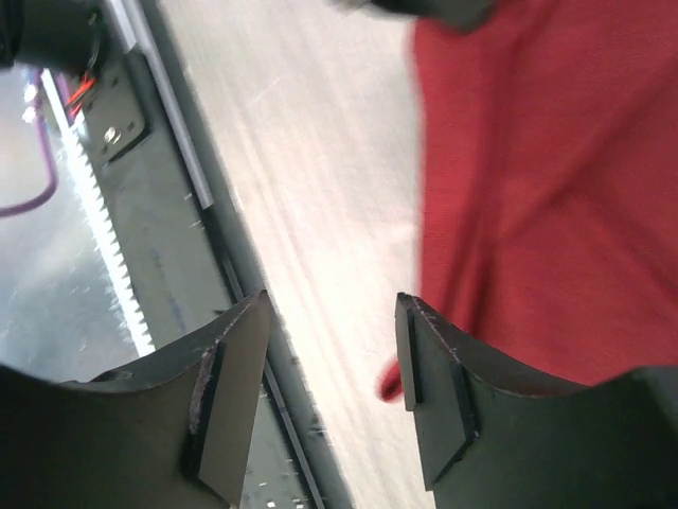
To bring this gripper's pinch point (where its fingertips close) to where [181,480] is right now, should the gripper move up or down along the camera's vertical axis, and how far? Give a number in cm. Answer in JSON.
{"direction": "down", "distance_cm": 2.2}

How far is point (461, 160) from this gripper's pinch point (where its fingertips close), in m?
0.111

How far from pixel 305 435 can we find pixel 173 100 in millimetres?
277

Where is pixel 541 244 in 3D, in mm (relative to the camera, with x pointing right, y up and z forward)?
(103, 5, 212)

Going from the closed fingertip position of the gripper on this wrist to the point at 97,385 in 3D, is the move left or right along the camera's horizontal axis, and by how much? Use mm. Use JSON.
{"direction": "left", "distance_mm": 32}

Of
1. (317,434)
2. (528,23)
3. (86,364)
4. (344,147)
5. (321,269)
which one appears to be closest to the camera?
(528,23)

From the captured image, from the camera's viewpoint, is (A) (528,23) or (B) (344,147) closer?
(A) (528,23)

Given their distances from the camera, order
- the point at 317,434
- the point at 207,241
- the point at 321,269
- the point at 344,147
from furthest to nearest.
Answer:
the point at 207,241 > the point at 317,434 > the point at 321,269 > the point at 344,147

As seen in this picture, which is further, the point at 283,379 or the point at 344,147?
the point at 283,379

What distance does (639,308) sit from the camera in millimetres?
196

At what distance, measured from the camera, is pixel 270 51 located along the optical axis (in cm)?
27.5

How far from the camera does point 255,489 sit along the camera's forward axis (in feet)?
1.105

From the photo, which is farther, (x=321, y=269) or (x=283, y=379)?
(x=283, y=379)

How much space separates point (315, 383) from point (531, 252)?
6.71 inches

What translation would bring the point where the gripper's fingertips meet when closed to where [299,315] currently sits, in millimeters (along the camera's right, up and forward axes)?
(-27, -26, 145)

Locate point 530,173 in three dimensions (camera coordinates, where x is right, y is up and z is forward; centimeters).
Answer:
(9.7, 4.1, 21.1)

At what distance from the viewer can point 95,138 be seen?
36.1cm

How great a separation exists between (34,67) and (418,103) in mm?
301

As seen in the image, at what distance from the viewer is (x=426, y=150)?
0.717 feet

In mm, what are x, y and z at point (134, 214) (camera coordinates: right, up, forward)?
(-179, 34, 358)

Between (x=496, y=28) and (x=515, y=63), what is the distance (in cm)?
2.0

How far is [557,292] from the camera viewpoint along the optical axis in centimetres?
21.0

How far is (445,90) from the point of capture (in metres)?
0.213

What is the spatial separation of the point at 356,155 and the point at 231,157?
10.2cm

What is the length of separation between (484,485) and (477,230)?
0.164 metres

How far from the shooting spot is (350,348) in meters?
0.278

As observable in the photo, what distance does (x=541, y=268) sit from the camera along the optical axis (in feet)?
0.697
